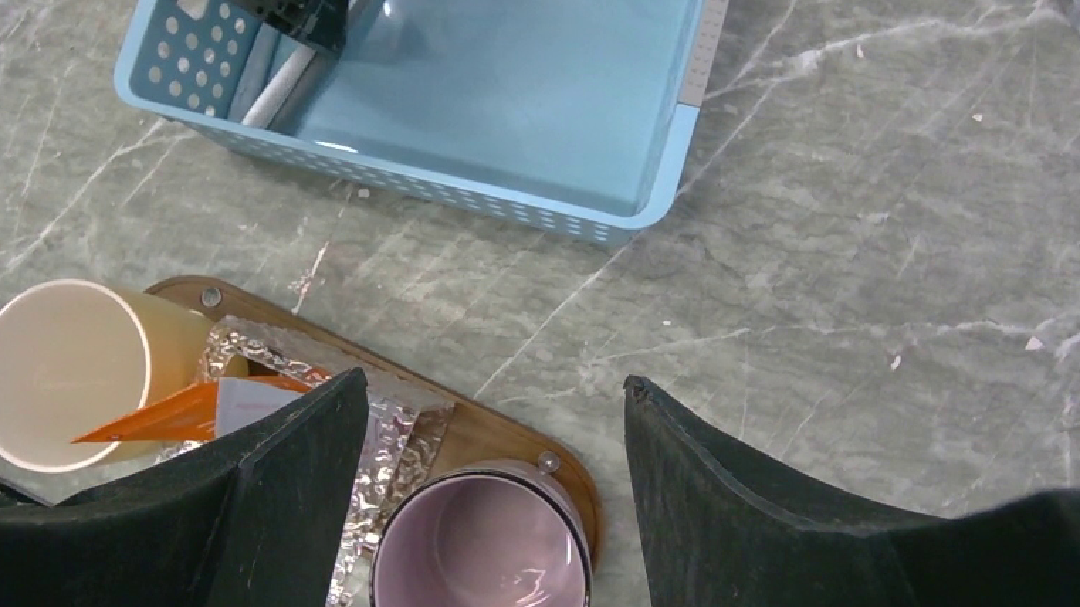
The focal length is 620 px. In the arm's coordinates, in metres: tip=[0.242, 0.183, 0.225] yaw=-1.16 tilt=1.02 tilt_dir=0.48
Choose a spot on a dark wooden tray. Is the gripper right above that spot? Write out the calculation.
Dark wooden tray: pixel (513, 433)
Spot straight below the gripper: (552, 394)
Gap right in the image: about -0.019 m
Gap up in the image: about -0.021 m
Image right, in the arm's axes = (cos(yaw), sin(yaw)) = (cos(-1.16), sin(-1.16)) = (0.399, -0.917)
Image up, in the arm's axes = (-sin(yaw), cos(yaw)) = (0.917, 0.399)
Move = gap right * image right + gap up * image up = -0.019 * (0.399, -0.917) + (-0.021) * (0.917, 0.399) = (-0.027, 0.009) m
Target = tip + move = (0.242, 0.183) + (-0.027, 0.009) = (0.215, 0.192) m
Distance to move = sqrt((-0.027)^2 + 0.009^2) = 0.028 m
Lined up (within 0.02 m)? 0.028 >= 0.02, so no
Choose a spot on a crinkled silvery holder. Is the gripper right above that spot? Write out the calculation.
Crinkled silvery holder: pixel (385, 440)
Spot straight below the gripper: (552, 394)
Gap right in the image: about -0.062 m
Gap up in the image: about -0.021 m
Image right, in the arm's axes = (cos(yaw), sin(yaw)) = (cos(-1.16), sin(-1.16)) = (0.399, -0.917)
Image up, in the arm's axes = (-sin(yaw), cos(yaw)) = (0.917, 0.399)
Move = gap right * image right + gap up * image up = -0.062 * (0.399, -0.917) + (-0.021) * (0.917, 0.399) = (-0.044, 0.048) m
Target = tip + move = (0.242, 0.183) + (-0.044, 0.048) = (0.198, 0.231) m
Distance to move = sqrt((-0.044)^2 + 0.048^2) = 0.065 m
Lined up (within 0.02 m)? 0.065 >= 0.02, so no
